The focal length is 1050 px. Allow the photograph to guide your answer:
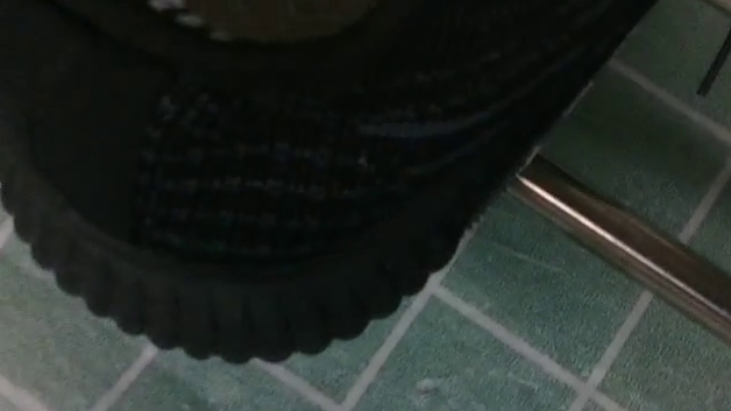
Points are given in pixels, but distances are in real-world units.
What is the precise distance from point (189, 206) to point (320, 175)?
19mm

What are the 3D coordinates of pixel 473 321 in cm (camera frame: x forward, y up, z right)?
(25.6, -2.9, 2.6)

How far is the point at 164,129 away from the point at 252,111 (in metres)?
0.01

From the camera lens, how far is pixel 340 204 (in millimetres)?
149

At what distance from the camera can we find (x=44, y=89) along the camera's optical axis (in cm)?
15.3

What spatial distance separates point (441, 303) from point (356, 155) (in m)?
0.12

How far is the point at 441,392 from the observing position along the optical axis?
25.1 centimetres

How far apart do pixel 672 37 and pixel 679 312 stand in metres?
0.07

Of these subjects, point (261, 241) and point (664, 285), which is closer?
point (261, 241)

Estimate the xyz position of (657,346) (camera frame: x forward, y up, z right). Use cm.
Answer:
(25.3, -3.4, 7.1)

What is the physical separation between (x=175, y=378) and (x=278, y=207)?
0.387 ft

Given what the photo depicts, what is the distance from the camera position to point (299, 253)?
153 millimetres

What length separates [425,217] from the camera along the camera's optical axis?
155 mm

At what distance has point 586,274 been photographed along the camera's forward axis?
259mm

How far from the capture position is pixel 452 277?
0.854 feet

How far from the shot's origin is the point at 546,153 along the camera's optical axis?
0.27 metres

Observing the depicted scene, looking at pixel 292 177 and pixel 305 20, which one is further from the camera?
pixel 305 20

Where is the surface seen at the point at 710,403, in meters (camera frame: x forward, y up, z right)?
(0.248, -0.047, 0.083)

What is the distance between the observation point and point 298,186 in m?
0.15
